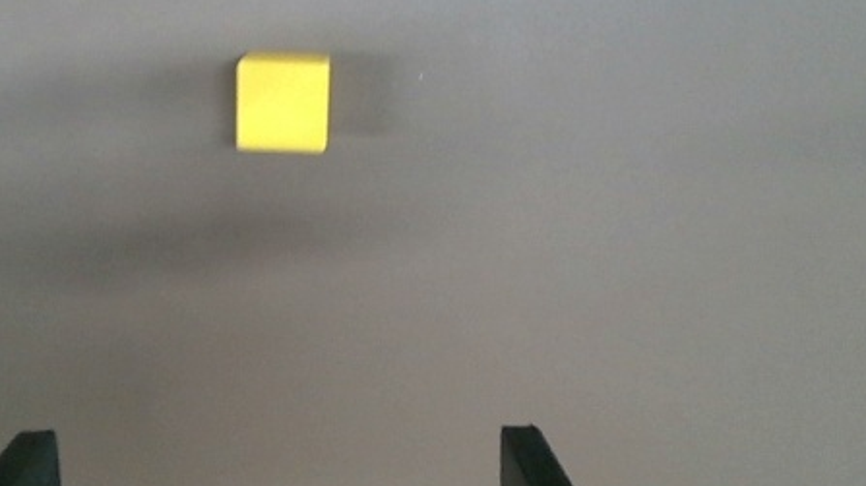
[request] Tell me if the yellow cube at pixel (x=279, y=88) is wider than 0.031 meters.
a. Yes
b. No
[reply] a
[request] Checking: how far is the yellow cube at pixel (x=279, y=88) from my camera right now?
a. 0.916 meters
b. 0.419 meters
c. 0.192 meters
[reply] b
